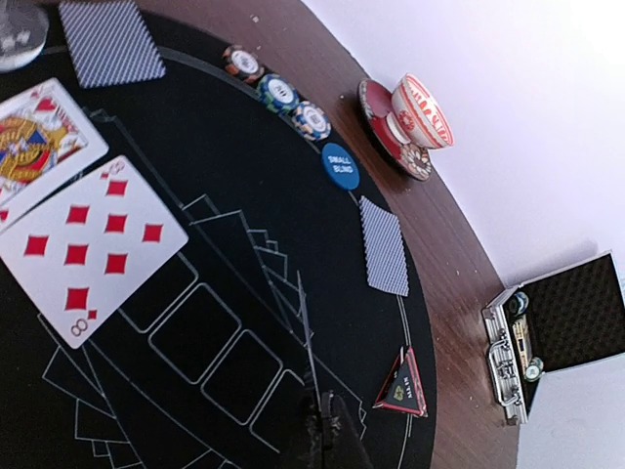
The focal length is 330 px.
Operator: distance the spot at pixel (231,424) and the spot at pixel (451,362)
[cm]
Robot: 27.5
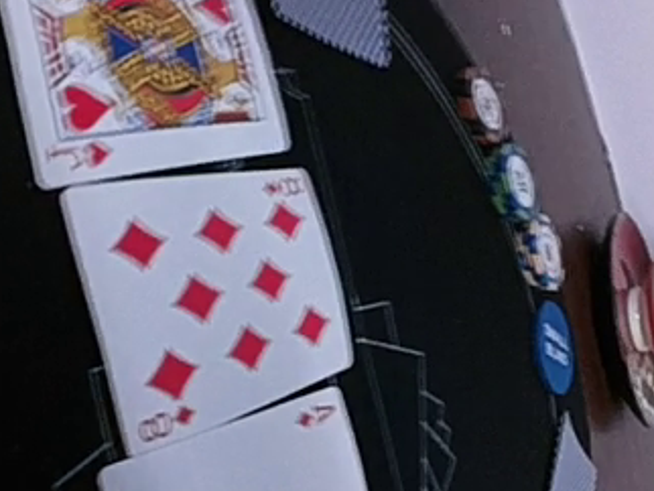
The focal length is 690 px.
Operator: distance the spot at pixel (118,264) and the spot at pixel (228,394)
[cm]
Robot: 4.3
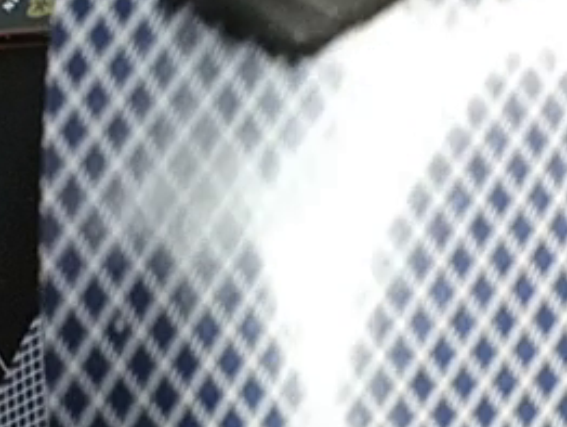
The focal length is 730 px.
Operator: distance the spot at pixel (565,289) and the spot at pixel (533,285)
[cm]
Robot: 0.3
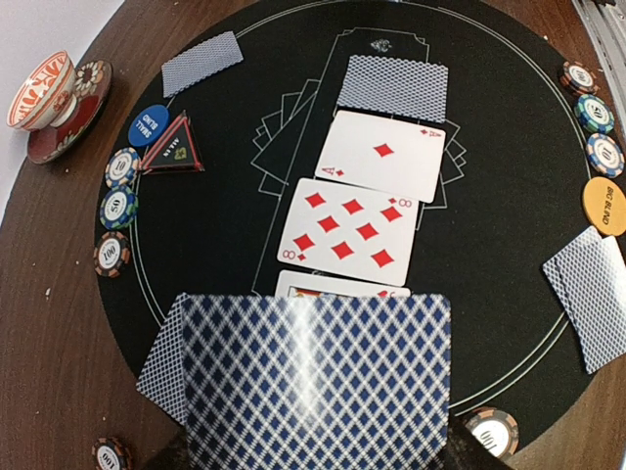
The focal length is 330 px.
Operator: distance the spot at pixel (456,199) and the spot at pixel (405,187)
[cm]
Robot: 3.6
